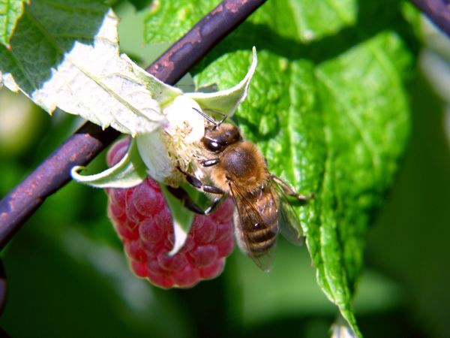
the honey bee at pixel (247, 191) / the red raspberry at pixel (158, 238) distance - 1 cm.
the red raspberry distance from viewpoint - 9 cm.
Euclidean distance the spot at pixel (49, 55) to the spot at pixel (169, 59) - 1 cm.
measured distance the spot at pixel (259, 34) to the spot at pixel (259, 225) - 2 cm.
